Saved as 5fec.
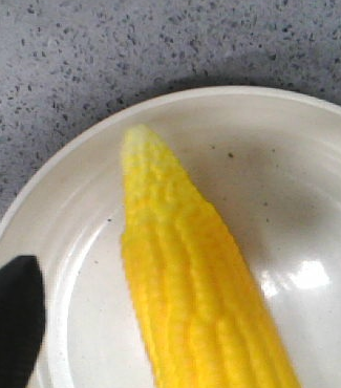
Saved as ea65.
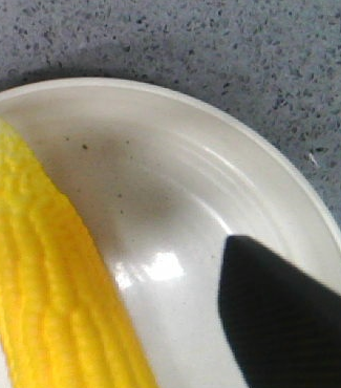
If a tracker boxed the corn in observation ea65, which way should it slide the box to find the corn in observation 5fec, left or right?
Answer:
right
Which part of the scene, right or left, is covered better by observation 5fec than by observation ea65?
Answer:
left
